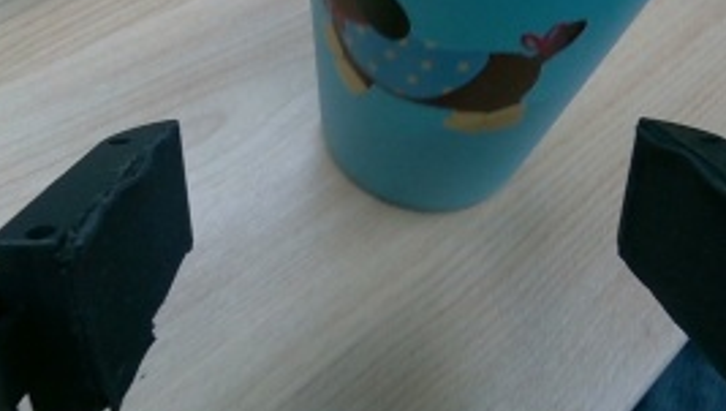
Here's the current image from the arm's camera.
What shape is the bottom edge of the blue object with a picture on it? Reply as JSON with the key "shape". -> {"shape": "round"}
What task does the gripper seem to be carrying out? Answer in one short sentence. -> It seems to be reaching to grasp a blue cup.
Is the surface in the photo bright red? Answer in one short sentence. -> No, it is a pale wood-grain surface.
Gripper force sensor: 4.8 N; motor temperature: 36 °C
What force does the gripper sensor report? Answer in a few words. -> 4.8 N
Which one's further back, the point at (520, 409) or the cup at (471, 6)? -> The point at (520, 409).
